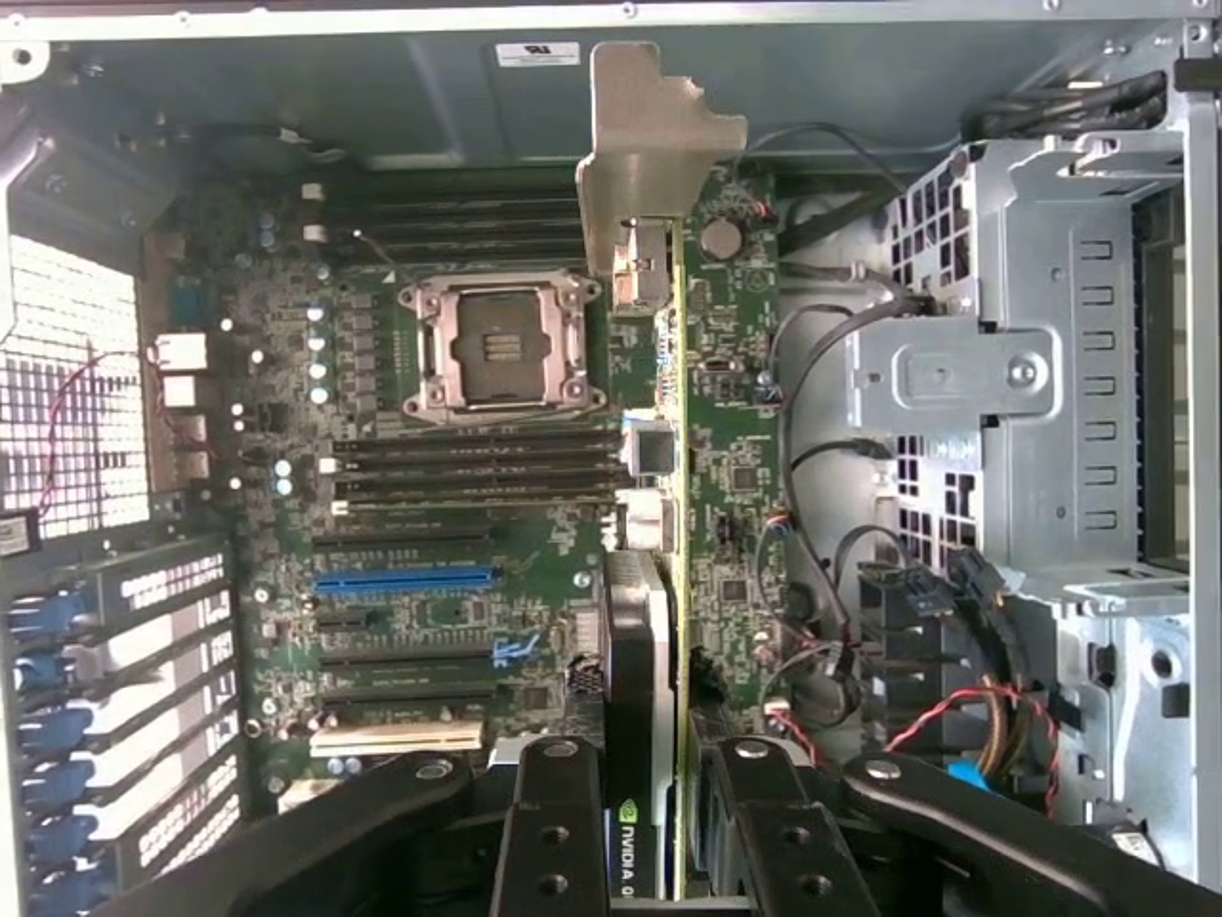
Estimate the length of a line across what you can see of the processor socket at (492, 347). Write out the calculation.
True span ≈ 8.3 cm
Endpoints: (419, 351), (585, 343)
Span in pixels = √((585 − 419)² + (351 − 343)²) = 166 px
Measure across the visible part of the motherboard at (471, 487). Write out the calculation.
True span ≈ 29.0 cm
Endpoints: (200, 497), (774, 477)
Span in pixels = √((774 − 200)² + (497 − 477)²) = 574 px
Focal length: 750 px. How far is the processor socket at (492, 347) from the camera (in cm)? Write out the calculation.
Distance = focal length × true span / span in pixels = 750 × 8.3 / 166 = 37.5 cm
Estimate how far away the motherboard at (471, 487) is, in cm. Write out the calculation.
Distance = focal length × true span / span in pixels = 750 × 29.0 / 574 = 37.9 cm
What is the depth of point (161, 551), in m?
0.318
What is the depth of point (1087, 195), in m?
0.299
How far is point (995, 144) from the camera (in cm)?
30.9
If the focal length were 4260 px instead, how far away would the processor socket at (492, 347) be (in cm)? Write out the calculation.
Distance = focal length × true span / span in pixels = 4260 × 8.3 / 166 = 213.0 cm
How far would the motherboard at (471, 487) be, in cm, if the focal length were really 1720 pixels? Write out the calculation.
Distance = focal length × true span / span in pixels = 1720 × 29.0 / 574 = 86.9 cm
